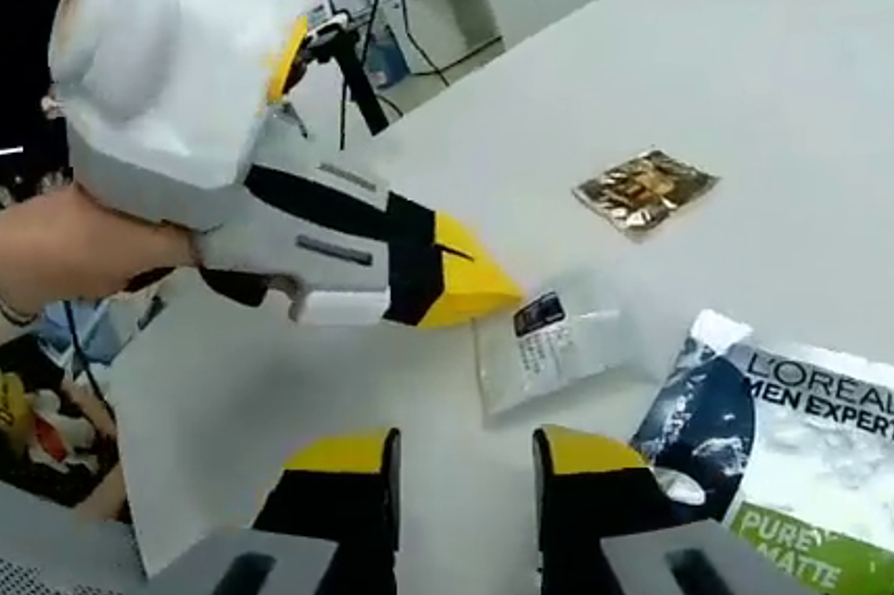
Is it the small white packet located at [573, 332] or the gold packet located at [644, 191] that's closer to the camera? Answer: The small white packet.
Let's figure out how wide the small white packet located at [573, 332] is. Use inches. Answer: Approximately 2.5 inches.
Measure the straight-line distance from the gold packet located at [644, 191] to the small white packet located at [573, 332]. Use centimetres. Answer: Approximately 10.0 centimetres.
